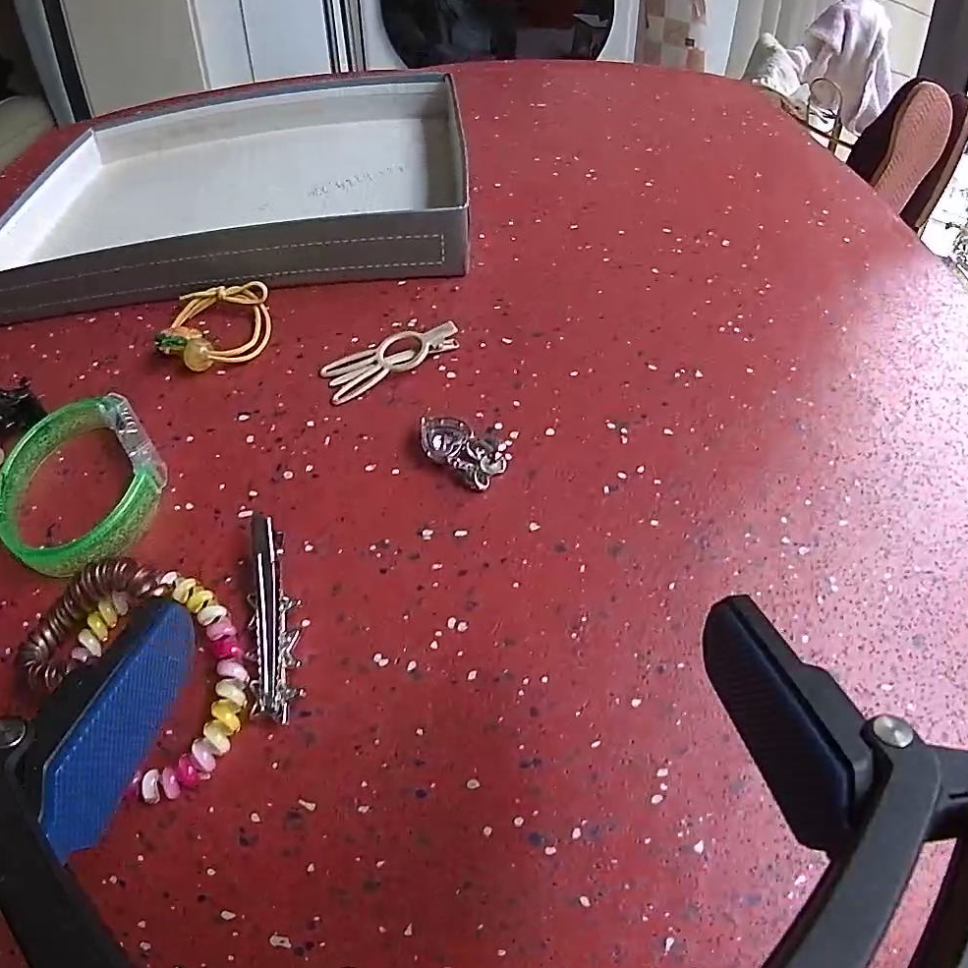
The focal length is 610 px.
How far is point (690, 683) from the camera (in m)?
0.154
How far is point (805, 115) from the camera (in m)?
0.692
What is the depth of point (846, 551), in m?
0.176
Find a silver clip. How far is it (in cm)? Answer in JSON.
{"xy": [355, 373], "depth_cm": 23.4}
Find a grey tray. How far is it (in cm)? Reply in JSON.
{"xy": [327, 178], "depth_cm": 33.8}
